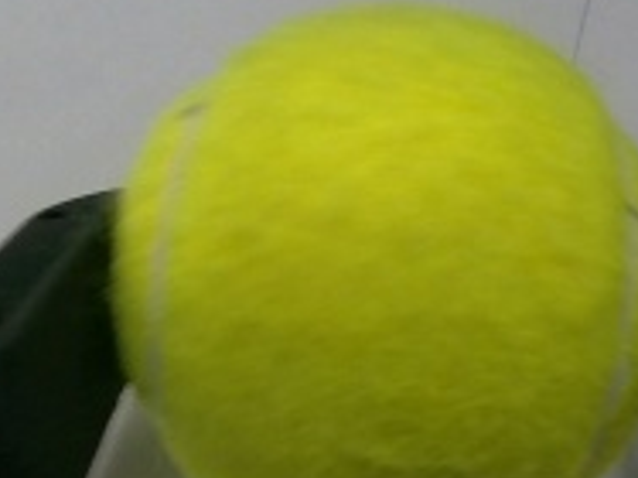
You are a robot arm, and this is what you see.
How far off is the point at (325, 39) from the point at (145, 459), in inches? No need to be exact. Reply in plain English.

The distance separating the point at (145, 459) and the point at (325, 39) is roughly 3 inches.

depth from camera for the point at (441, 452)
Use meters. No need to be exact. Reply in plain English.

Measured from the camera, the point at (441, 452) is 0.06 meters away.

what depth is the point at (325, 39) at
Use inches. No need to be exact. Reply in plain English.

The point at (325, 39) sits 3 inches from the camera.

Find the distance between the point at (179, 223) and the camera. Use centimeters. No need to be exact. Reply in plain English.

Looking through the camera, the point at (179, 223) is about 7 centimeters away.

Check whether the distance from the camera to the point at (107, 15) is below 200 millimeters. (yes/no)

Yes.

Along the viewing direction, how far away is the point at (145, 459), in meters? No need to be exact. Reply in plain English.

The camera is separated from the point at (145, 459) by 0.11 meters.

